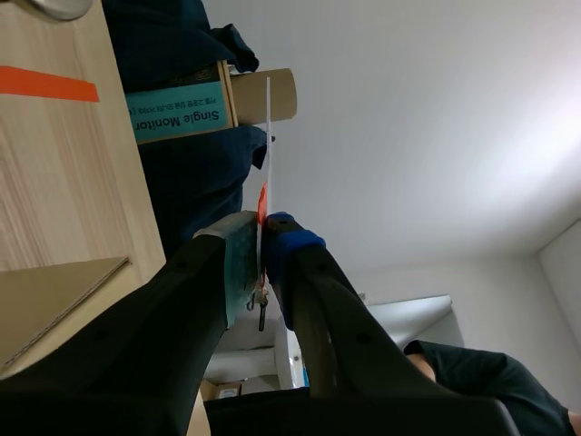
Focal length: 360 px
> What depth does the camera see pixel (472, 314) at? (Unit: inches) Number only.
90.9
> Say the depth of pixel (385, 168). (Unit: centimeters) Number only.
142.1
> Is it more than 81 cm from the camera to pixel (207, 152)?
Nope.
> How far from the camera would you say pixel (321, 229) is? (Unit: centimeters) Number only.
186.4
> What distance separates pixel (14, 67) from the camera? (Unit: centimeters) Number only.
26.0
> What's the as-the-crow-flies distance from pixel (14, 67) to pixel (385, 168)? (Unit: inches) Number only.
50.9
